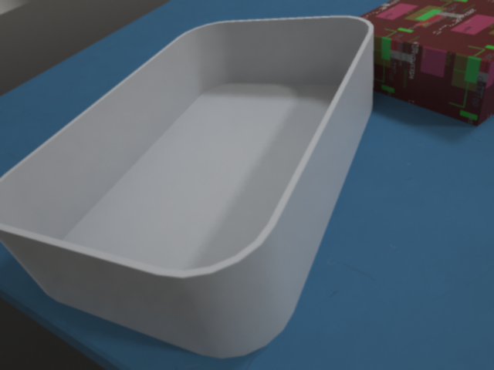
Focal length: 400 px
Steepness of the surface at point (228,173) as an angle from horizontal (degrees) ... 0
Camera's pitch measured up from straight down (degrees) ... 51
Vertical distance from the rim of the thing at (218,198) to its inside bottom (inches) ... 2
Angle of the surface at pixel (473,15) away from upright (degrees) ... 90
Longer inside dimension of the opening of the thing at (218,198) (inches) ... 9
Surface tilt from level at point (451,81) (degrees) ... 90
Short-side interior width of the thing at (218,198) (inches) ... 6
